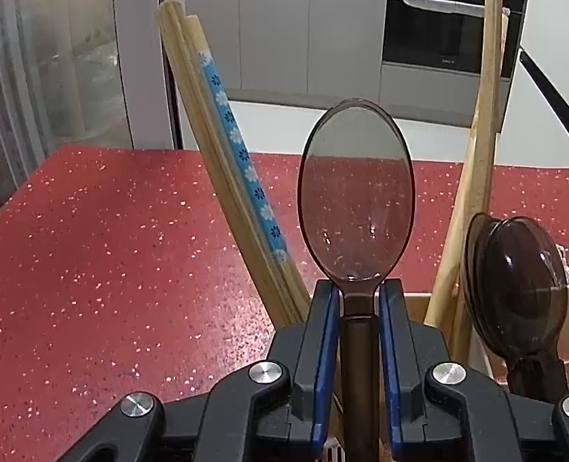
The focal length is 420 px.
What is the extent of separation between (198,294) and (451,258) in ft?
0.76

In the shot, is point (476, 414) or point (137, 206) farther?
point (137, 206)

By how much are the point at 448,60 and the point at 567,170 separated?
4.604 feet

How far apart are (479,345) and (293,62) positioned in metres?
1.93

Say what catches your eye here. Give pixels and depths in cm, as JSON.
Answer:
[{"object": "brown translucent spoon", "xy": [356, 182], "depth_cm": 12.7}, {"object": "red speckled table", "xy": [50, 298], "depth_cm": 31.9}]

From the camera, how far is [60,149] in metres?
0.53

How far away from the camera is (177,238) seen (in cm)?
37.9

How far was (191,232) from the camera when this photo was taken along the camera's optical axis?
385 millimetres

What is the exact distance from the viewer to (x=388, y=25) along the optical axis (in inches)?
63.66

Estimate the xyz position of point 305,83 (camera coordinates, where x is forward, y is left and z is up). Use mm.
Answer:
(1913, -87, 702)

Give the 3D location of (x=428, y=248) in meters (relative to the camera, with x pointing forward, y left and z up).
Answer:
(0.351, -0.125, -0.017)

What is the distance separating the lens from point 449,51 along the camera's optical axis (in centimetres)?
159.7

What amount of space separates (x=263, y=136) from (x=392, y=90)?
0.63 metres

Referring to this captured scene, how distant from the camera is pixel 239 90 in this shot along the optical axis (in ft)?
6.72

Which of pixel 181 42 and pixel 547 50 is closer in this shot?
pixel 181 42

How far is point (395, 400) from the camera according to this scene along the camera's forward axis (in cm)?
7.6

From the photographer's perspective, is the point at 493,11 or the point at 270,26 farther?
the point at 270,26

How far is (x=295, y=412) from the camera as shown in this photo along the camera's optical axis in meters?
0.08
